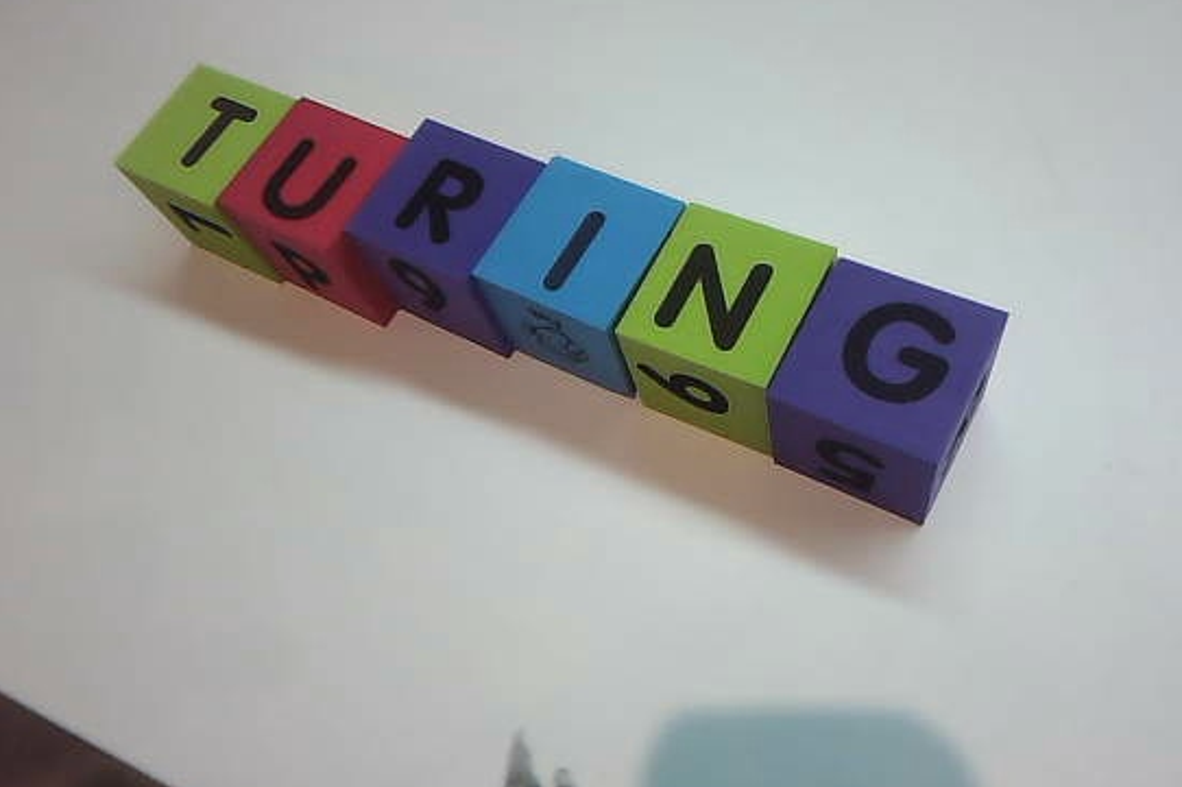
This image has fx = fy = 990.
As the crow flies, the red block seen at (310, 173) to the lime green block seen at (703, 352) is 157 millimetres.
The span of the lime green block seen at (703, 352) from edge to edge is 49 millimetres.
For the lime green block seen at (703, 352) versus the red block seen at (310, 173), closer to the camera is the lime green block.
